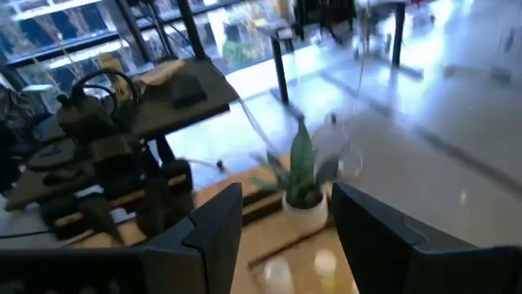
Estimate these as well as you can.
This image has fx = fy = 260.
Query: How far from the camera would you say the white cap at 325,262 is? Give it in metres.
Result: 0.54 metres.
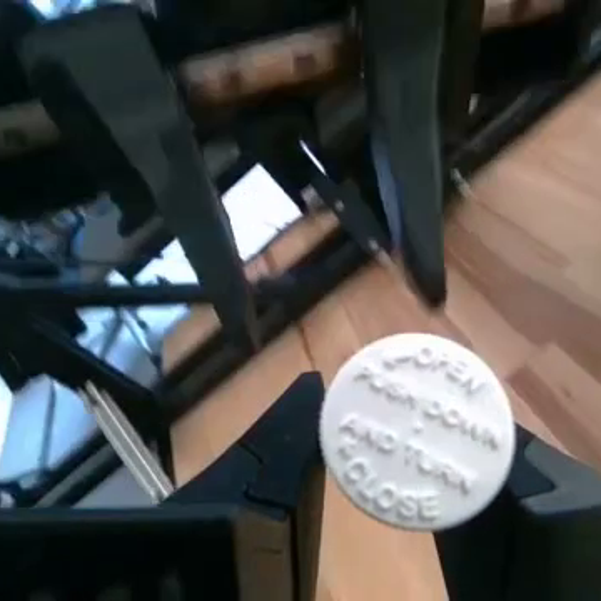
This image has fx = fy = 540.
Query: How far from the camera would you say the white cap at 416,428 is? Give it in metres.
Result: 0.06 metres.
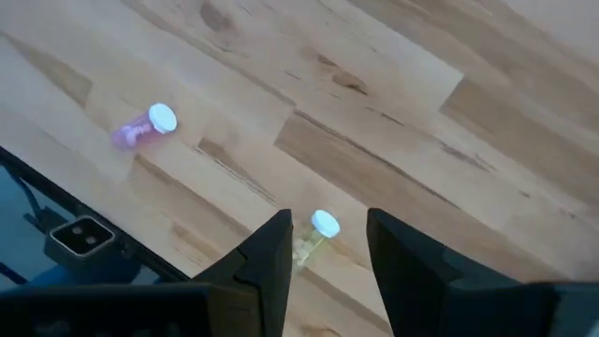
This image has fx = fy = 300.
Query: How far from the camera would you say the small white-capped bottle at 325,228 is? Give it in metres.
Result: 0.26 metres.
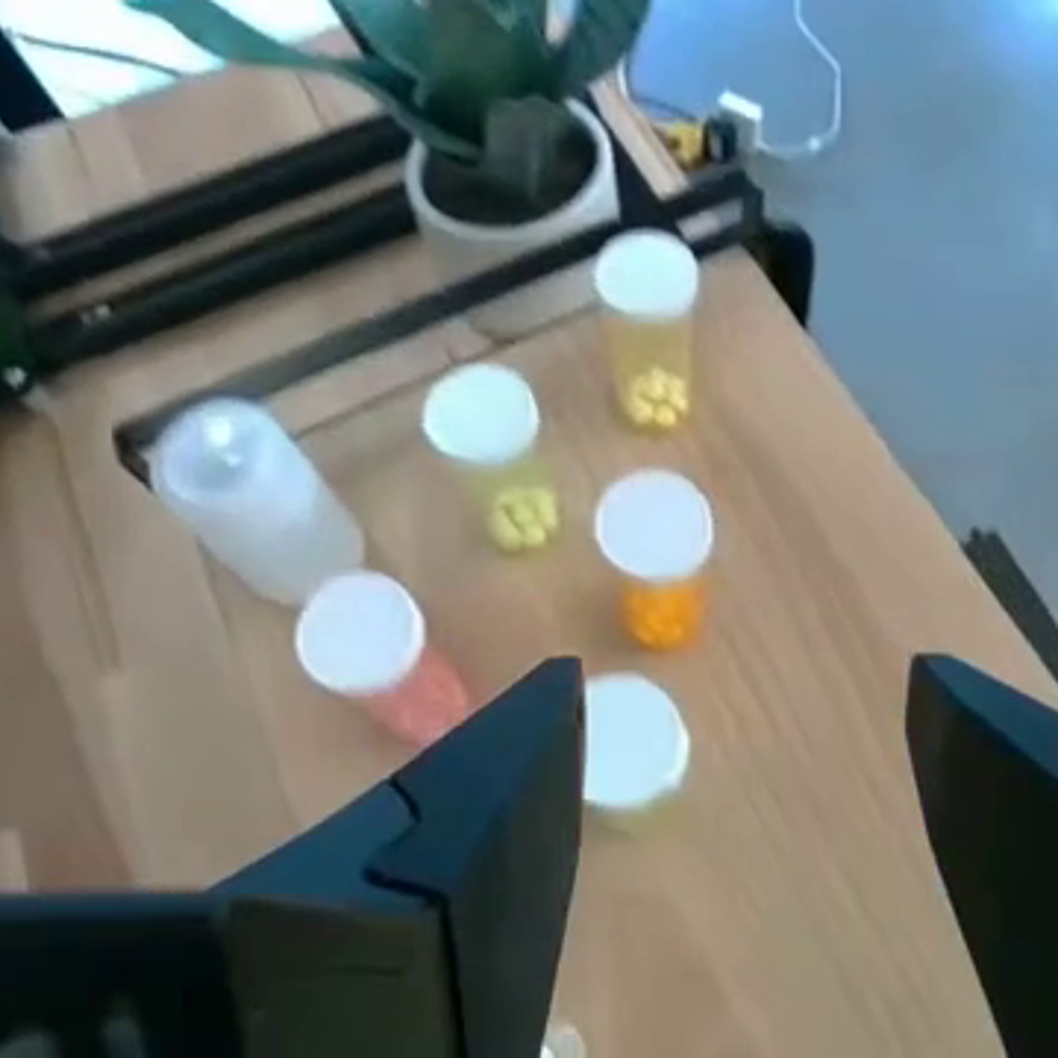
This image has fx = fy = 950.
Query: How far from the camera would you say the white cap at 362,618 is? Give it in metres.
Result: 0.20 metres.
